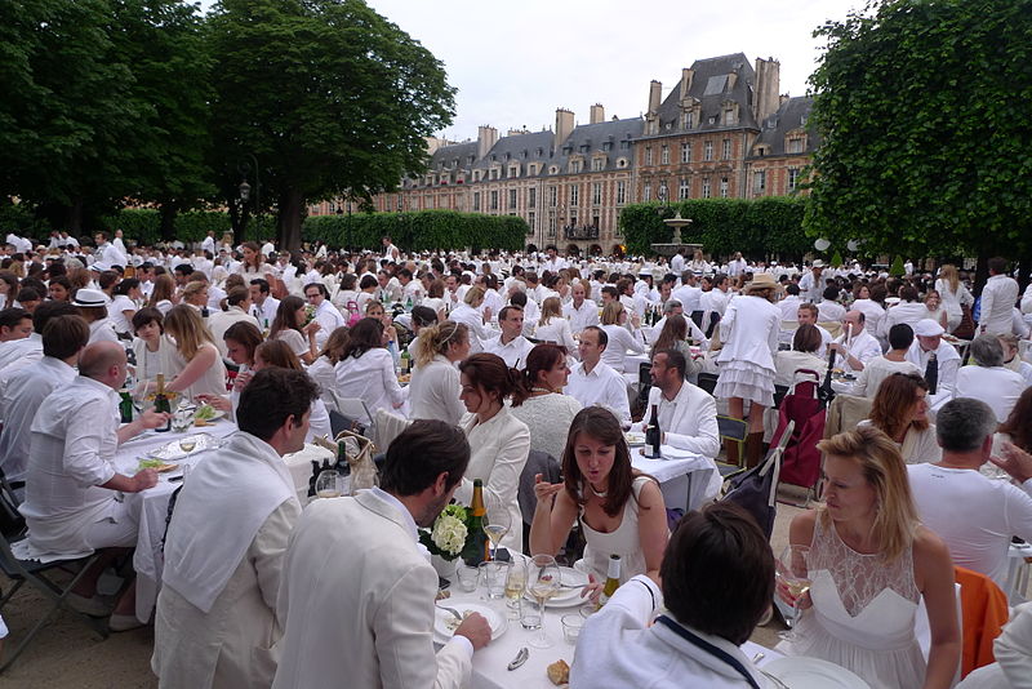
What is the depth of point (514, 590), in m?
2.887
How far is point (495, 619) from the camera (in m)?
2.730
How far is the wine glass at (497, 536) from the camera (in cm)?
403.5
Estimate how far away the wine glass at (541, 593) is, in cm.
279.1
